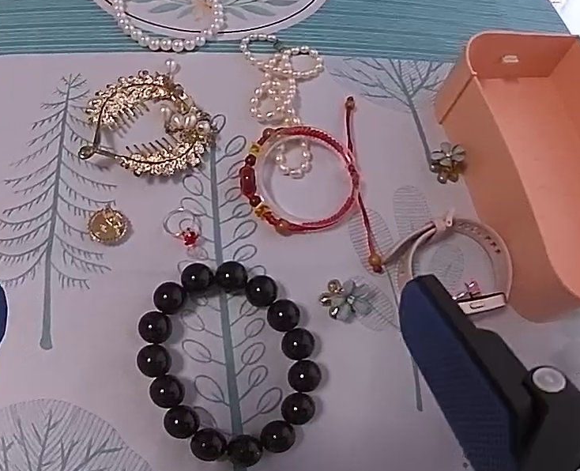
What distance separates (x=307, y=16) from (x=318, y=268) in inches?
7.16

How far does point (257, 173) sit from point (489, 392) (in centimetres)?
19.6

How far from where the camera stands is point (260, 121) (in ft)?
0.898

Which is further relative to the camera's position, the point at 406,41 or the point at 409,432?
the point at 406,41

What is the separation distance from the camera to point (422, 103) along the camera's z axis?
0.305m

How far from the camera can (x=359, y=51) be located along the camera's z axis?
31.2 cm

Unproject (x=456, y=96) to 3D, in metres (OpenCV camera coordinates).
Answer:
(0.104, -0.079, 0.275)

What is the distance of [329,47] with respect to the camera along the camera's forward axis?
12.16 inches

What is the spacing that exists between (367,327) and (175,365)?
0.095 metres

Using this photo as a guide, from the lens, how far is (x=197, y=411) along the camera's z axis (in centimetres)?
21.1

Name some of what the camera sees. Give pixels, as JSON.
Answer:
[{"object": "bracelet", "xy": [233, 362]}]

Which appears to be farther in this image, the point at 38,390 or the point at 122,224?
the point at 122,224

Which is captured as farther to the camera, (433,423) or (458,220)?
(458,220)

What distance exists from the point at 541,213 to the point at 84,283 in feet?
0.899

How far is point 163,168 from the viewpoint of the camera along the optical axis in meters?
0.247

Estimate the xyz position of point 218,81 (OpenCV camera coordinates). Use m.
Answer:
(-0.042, -0.093, 0.280)

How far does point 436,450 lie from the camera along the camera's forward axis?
22.3 cm

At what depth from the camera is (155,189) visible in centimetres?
24.7
